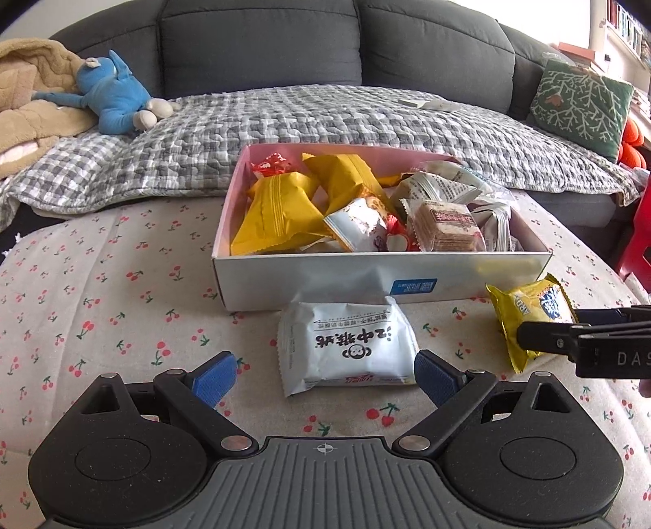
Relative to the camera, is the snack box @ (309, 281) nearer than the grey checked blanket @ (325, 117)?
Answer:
yes
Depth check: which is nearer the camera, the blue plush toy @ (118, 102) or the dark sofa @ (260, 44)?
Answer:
the blue plush toy
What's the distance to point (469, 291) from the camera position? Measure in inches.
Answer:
approximately 8.2 inches
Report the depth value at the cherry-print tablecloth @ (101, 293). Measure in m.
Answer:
approximately 0.207 meters
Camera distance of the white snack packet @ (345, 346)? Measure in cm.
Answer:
approximately 15.7 centimeters
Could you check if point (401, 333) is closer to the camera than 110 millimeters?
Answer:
no
